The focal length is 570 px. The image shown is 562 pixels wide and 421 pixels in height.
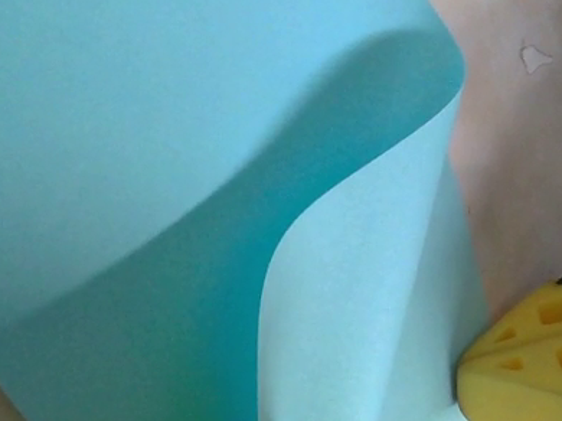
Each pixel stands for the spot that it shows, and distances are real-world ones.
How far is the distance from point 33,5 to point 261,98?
1.41 inches

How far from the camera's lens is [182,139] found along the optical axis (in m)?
0.084

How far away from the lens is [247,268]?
0.094 meters

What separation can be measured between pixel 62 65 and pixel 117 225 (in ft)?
0.072

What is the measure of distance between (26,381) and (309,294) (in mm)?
47

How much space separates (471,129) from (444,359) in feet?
0.179

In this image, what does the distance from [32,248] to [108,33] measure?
0.098 feet

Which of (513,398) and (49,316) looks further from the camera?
(513,398)

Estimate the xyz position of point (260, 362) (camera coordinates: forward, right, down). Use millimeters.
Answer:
(90, -3, 25)

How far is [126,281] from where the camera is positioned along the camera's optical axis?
0.080 meters

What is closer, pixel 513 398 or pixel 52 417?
pixel 52 417

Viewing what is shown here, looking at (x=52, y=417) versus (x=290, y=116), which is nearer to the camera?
(x=52, y=417)

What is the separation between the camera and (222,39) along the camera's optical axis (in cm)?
8.8

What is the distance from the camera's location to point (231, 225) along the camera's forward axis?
0.091 meters

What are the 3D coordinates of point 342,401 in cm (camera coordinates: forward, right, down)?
(10.6, 1.2, 3.7)

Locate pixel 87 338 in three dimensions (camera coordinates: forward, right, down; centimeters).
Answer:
(7.7, -2.7, 1.8)

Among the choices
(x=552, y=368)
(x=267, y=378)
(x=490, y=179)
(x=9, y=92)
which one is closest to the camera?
(x=9, y=92)

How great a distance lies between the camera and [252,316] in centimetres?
9.5

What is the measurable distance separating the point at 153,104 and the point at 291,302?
3.9 centimetres

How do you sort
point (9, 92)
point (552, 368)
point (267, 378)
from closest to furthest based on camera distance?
point (9, 92), point (267, 378), point (552, 368)

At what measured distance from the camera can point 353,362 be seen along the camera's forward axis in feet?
0.349

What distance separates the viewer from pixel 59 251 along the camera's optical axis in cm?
7.4

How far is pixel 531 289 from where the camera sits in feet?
0.527
